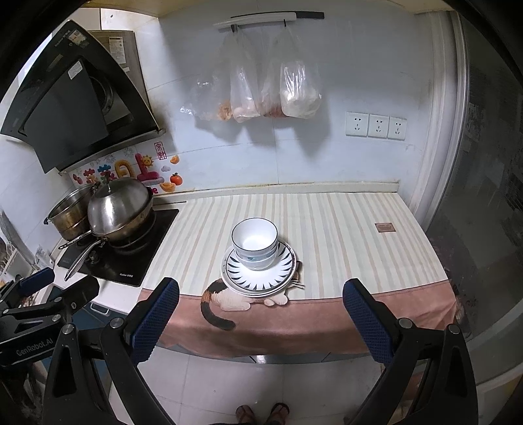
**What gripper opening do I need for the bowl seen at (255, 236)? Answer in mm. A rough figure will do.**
115 mm

